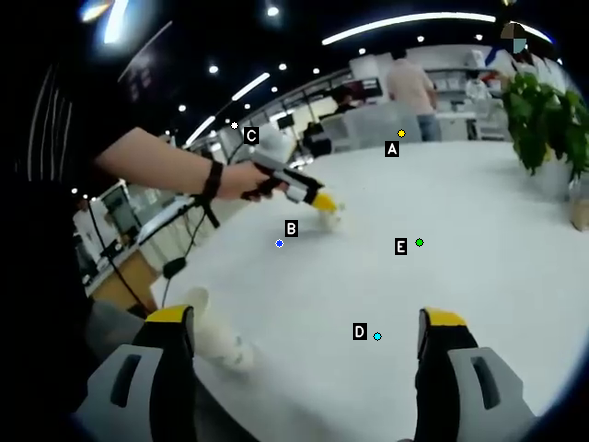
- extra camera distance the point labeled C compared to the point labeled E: 472.3 cm
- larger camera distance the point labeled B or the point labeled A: the point labeled A
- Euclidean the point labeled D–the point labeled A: 108.4 cm
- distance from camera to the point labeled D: 18.3 cm
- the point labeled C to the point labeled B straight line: 580.9 cm
